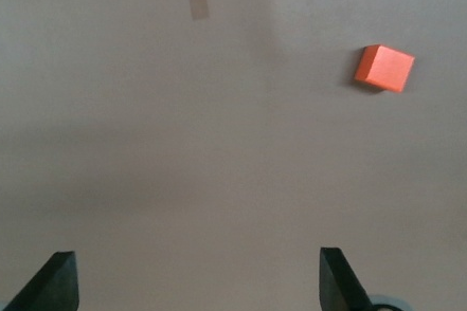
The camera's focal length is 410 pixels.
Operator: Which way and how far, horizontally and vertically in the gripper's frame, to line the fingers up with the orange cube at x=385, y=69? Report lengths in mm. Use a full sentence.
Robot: To center the orange cube at x=385, y=69 on the tool axis, the gripper moves 213 millimeters right and 72 millimeters up.
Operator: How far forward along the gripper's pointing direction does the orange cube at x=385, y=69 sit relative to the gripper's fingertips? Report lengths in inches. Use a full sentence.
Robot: In the gripper's forward direction, the gap from the tips to the orange cube at x=385, y=69 measures 14.4 inches.
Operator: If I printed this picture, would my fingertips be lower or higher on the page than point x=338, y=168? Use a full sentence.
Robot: In the picture, the fingertips appear lower than point x=338, y=168.
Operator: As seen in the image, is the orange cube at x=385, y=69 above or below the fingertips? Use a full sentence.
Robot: In the image, the orange cube at x=385, y=69 is above the fingertips.
